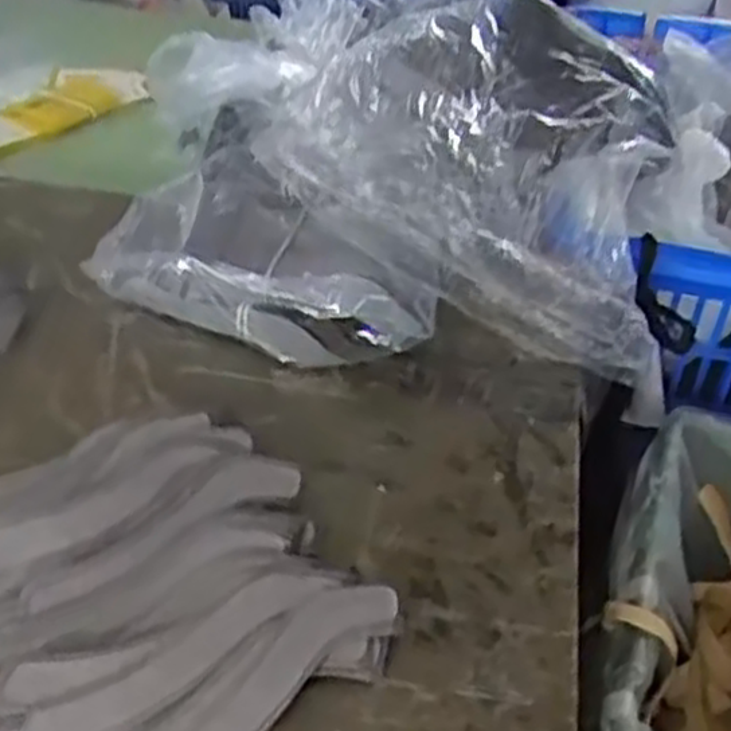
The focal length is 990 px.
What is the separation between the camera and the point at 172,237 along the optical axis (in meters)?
0.645

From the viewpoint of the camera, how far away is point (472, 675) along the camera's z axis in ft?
1.532

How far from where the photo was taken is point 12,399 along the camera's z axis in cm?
60.2

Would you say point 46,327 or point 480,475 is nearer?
point 480,475

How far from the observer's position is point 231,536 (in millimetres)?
504

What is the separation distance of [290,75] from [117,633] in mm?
495

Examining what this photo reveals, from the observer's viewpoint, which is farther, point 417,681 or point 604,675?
point 604,675

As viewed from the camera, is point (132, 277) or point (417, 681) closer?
point (417, 681)

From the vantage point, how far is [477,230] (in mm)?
590

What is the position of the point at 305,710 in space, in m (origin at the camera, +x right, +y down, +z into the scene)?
(-0.027, 0.155, 0.452)

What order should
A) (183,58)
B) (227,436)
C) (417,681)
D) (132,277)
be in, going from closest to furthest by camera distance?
(417,681), (227,436), (132,277), (183,58)

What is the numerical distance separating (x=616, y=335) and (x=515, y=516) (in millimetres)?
143

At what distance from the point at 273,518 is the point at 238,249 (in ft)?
0.655

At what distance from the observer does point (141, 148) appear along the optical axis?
963 millimetres

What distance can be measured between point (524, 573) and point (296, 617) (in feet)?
0.396

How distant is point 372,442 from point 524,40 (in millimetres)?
384

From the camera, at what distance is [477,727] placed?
447mm

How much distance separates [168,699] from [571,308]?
1.066 feet

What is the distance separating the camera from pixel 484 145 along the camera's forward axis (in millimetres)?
625

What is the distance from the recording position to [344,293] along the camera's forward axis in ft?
1.892

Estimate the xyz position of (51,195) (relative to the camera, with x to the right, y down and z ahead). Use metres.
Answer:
(-0.239, -0.129, 0.750)

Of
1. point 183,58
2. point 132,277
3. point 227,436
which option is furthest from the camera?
point 183,58

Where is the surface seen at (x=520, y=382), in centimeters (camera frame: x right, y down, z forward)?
(9.8, 1.0, 62.1)
